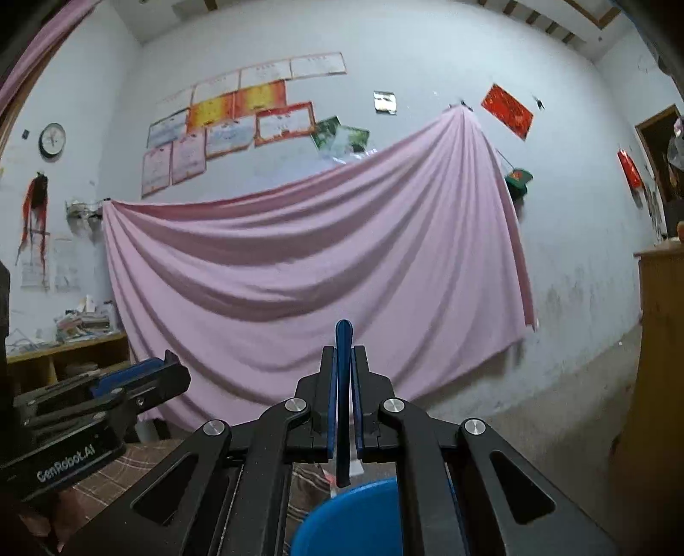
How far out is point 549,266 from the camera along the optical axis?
39.92 inches

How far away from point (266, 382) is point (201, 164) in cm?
99.6

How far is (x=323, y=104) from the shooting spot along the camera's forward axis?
3.342 feet

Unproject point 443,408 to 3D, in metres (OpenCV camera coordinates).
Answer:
(0.458, 0.543, 1.006)

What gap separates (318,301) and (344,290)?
10.1 centimetres

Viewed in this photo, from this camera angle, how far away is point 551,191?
1.020 meters

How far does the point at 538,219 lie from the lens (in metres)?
1.016

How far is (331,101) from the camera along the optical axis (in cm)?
102.0

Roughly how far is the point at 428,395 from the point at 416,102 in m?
1.364

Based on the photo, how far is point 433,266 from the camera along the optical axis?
95.7cm

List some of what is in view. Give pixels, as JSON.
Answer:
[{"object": "blue pen", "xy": [343, 385]}]

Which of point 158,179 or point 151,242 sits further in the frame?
point 158,179

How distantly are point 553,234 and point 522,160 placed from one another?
0.419 metres

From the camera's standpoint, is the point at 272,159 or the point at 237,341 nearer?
the point at 237,341

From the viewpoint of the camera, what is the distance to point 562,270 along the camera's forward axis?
101.4cm

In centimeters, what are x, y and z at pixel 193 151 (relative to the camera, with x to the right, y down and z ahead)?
(-69.9, -64.3, 100.7)

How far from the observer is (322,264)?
0.955m
